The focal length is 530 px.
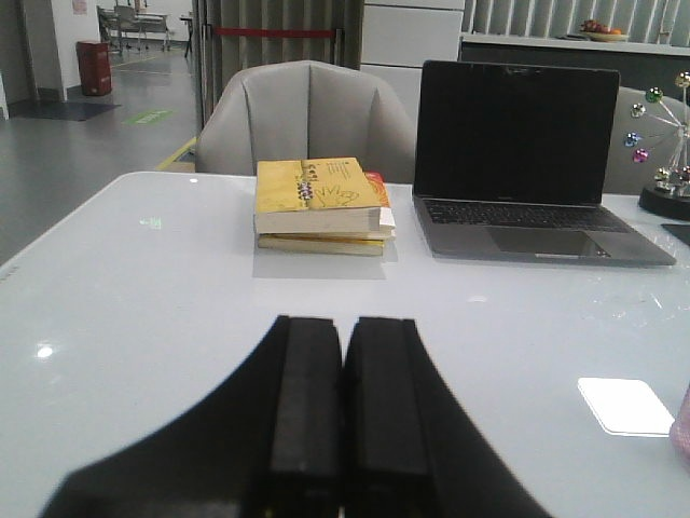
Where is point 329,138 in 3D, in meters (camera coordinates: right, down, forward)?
(-0.037, -0.218, 1.194)

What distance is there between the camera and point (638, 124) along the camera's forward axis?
920mm

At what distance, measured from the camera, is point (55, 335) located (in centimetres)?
45.8

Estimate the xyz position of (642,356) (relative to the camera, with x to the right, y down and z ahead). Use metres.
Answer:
(0.263, 0.108, 0.474)

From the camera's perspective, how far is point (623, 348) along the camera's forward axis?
485mm

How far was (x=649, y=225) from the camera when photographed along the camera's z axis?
80.1 centimetres

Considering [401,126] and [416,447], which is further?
[401,126]

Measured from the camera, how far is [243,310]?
51.0 cm

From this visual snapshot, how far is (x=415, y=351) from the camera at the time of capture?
4.00 inches

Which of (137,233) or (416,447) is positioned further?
(137,233)

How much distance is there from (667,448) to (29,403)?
0.450m

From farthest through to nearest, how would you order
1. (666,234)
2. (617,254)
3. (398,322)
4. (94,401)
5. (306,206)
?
(666,234) > (617,254) > (306,206) > (94,401) > (398,322)

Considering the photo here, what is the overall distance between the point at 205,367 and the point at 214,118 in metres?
0.762

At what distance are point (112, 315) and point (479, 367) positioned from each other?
33.2cm

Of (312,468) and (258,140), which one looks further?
(258,140)

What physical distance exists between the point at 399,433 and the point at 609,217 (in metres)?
0.807

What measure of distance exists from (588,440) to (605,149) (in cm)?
57.3

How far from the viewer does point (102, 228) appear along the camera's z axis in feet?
2.214

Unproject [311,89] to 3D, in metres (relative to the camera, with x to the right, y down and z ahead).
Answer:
(-0.078, -0.327, 1.188)

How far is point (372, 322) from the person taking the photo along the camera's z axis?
11.1cm

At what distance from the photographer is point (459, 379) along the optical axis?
429 mm

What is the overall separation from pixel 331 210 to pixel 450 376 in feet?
0.776

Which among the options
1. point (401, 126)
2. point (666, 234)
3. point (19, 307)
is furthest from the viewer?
point (401, 126)
